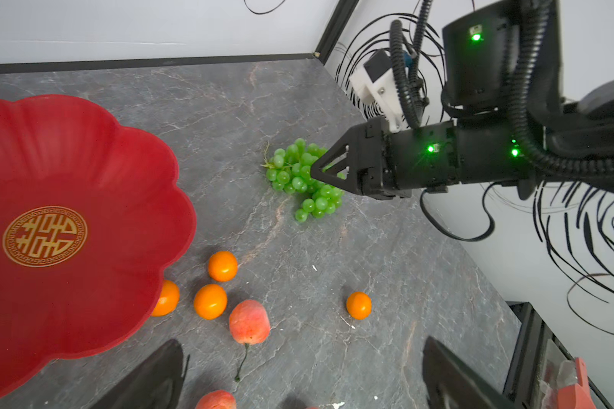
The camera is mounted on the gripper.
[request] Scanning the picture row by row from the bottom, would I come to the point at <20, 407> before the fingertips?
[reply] Yes.
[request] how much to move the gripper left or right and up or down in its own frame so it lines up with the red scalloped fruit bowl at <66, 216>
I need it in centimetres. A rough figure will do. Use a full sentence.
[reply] The alignment correction needed for the red scalloped fruit bowl at <66, 216> in the gripper frame is 24 cm to the left and 4 cm down.
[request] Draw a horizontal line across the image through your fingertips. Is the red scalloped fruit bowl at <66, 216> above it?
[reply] Yes.
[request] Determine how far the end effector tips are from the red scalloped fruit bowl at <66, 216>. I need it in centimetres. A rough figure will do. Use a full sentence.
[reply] Distance from the claw tips to the red scalloped fruit bowl at <66, 216> is estimated at 30 cm.
